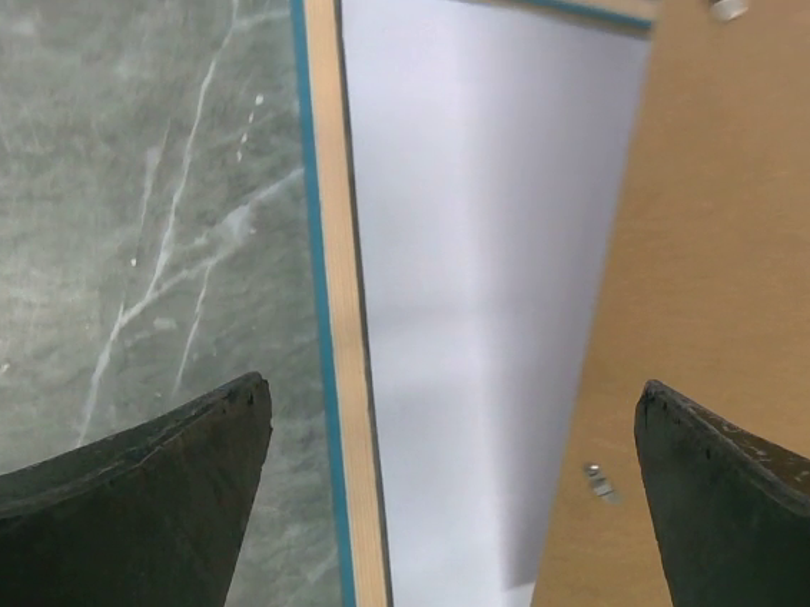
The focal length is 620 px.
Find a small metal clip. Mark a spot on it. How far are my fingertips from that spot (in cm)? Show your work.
Where the fingertips would meet: pixel (452, 388), depth ~ 14.9 cm
Small metal clip: pixel (598, 483), depth ~ 26.8 cm
Forward = object depth - fingertip depth = 26.8 - 14.9 = 11.9 cm
Right of the fingertips ~ 5.9 cm
Down from the fingertips ~ 5.5 cm
Straight-line distance = sqrt(forward**2 + right**2 + down**2) = sqrt(11.9**2 + 5.9**2 + 5.5**2) = 14.4 cm
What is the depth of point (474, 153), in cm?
35.2
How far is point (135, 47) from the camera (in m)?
0.267
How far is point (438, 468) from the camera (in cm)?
33.3
